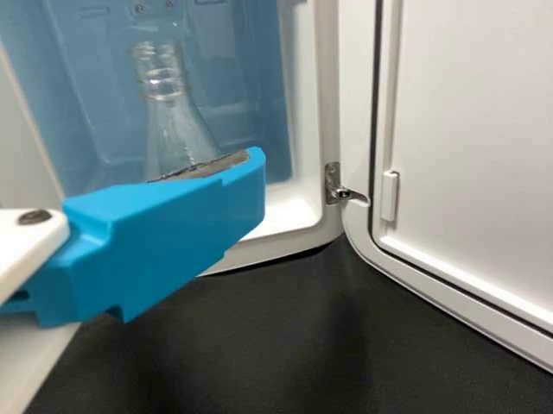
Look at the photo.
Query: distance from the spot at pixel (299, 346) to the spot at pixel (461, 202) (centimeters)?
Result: It comes to 13 cm.
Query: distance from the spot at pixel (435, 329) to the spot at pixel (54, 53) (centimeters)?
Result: It comes to 41 cm.
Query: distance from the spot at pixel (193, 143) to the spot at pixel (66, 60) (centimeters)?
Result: It comes to 21 cm.
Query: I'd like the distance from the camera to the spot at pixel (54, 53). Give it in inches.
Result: 15 in, roughly.
